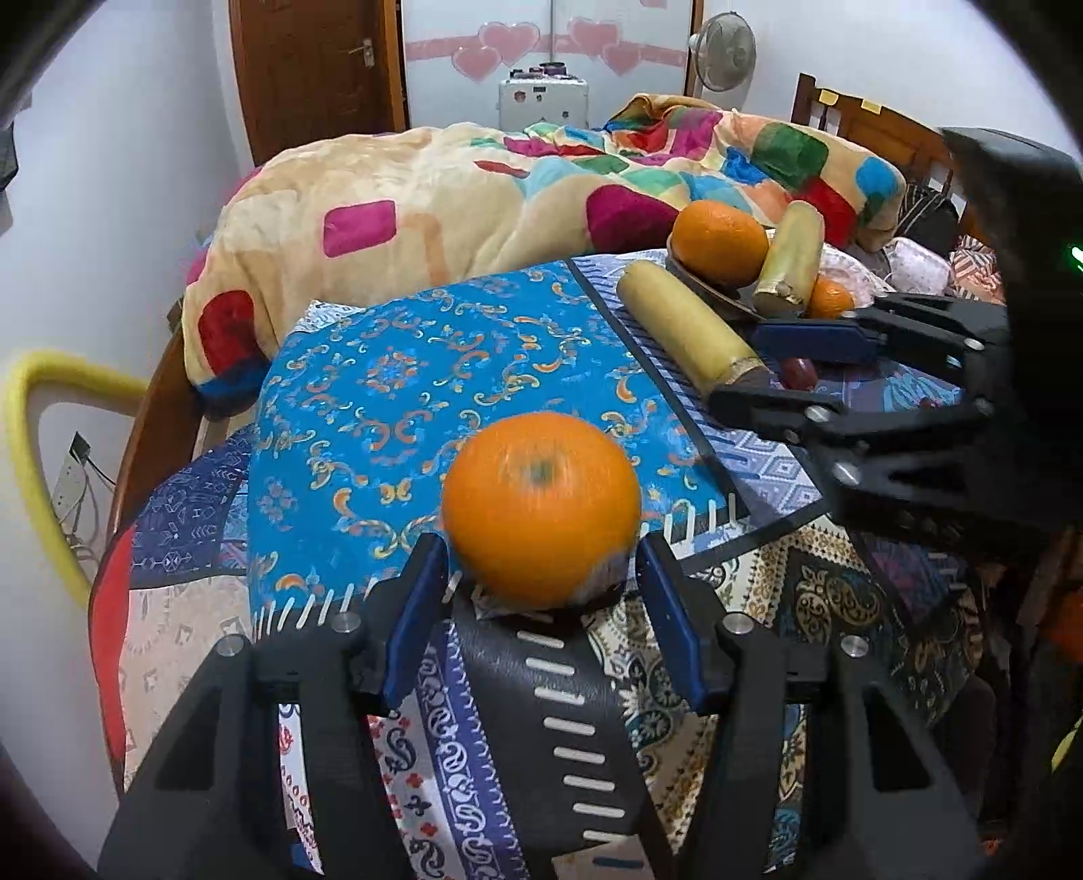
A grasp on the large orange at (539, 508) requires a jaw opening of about 58 mm.
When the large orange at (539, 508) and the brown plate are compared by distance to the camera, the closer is the large orange.
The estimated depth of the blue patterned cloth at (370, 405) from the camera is 198 mm.
